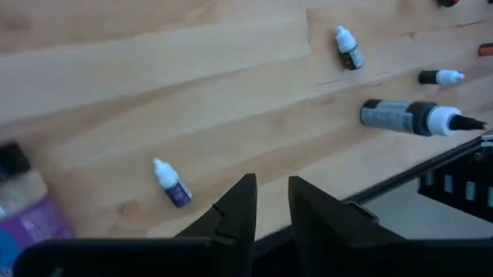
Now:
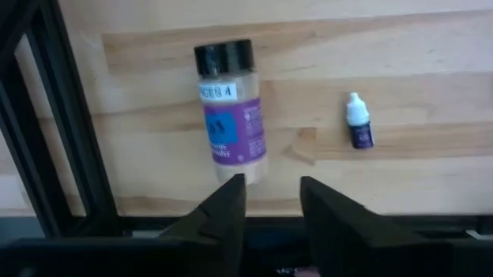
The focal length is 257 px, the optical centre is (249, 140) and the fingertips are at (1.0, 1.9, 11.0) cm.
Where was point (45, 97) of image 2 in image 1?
out of view
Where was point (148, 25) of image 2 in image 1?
out of view
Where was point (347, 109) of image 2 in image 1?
[156, 175]
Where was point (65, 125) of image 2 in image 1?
out of view
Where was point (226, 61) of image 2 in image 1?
out of view
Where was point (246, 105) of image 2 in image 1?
[27, 210]
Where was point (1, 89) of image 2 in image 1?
out of view
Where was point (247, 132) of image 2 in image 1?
[35, 240]
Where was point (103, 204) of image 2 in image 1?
out of view
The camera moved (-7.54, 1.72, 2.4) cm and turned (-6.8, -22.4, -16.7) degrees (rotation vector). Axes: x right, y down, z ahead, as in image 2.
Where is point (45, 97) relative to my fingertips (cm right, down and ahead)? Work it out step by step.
Match in image 1: out of view, so can't triangulate
Estimated depth ≈ 23.8 cm
Right of the camera ≈ -19.2 cm
Down from the camera ≈ -4.1 cm
Offset = (right, down, depth) − fingertips = (-19.2, -4.1, 23.8) − (1.0, 1.9, 11.0) = (-20.2, -6.0, 12.8) cm
Between the fingers? no
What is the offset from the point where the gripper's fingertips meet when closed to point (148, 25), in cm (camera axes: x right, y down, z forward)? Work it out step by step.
Match in image 1: out of view, so can't triangulate
Estimated depth ≈ 21.2 cm
Right of the camera = (x − centre x) × depth / focal length = (148 − 249) × 21.2 / 257 = -8.3 cm
Down from the camera = (y − centre y) × depth / focal length = (25 − 140) × 21.2 / 257 = -9.5 cm
Offset = (right, down, depth) − fingertips = (-8.3, -9.5, 21.2) − (1.0, 1.9, 11.0) = (-9.3, -11.4, 10.2) cm
Between the fingers? no
